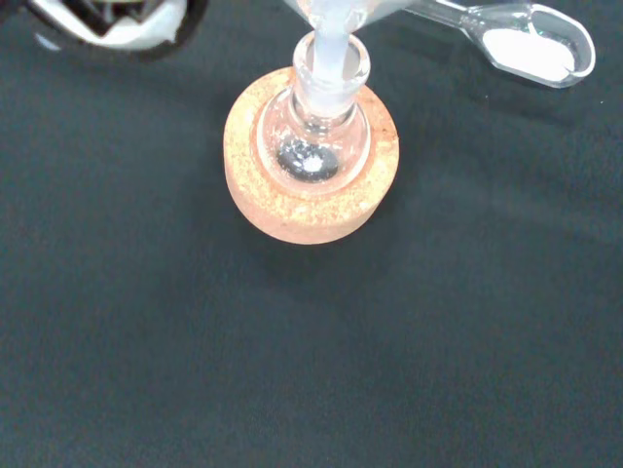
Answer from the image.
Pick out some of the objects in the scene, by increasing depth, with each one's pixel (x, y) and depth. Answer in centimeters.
1. round-bottom glass flask: [312, 137], 24.6 cm
2. clear plastic scoop: [541, 44], 32.2 cm

